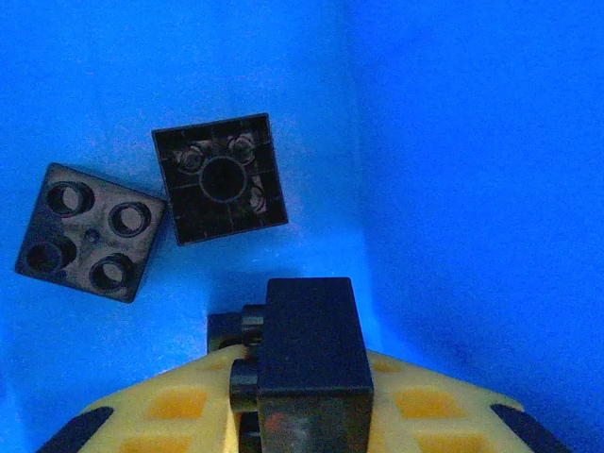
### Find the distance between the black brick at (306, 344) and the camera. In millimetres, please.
Roughly 69 millimetres.

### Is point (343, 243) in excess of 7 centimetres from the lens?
yes

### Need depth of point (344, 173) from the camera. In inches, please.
Close to 5.3 inches.

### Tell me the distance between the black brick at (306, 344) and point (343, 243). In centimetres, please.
Around 7.1 centimetres, point to point.

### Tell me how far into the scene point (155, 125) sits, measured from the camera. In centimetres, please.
It's roughly 11.8 centimetres from the lens.

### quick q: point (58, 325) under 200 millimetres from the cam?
yes

